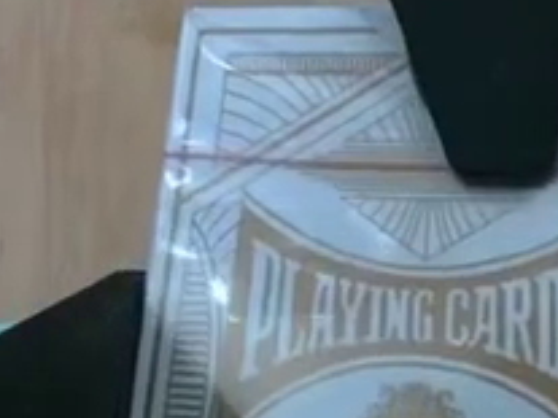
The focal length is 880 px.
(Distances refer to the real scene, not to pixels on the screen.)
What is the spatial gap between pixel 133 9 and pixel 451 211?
0.667ft

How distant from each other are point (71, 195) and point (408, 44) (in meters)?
0.16

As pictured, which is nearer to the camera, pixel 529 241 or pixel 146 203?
pixel 529 241

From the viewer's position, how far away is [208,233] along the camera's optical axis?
0.10m

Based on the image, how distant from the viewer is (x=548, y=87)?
88 millimetres

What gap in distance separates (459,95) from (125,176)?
0.554 ft

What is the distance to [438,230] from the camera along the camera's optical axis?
0.10 meters

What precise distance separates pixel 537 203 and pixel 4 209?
17.0 centimetres

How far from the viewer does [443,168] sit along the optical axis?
98 mm

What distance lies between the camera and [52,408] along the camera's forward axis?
8.2 cm

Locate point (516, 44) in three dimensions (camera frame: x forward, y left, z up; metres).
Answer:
(0.088, -0.025, 0.017)

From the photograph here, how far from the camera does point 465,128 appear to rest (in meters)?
0.09

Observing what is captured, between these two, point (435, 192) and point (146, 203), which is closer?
point (435, 192)

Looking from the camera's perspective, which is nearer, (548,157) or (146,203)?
(548,157)

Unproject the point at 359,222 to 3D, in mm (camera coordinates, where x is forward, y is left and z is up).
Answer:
(100, -9, -1)

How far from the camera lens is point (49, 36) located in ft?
0.86

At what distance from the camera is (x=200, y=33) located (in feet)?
0.36

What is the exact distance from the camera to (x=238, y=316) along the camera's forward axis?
0.10 metres

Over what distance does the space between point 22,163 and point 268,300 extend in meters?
0.16

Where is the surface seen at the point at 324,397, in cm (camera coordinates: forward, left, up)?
(9.7, -0.5, -2.0)

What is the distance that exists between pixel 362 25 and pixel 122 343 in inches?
1.81
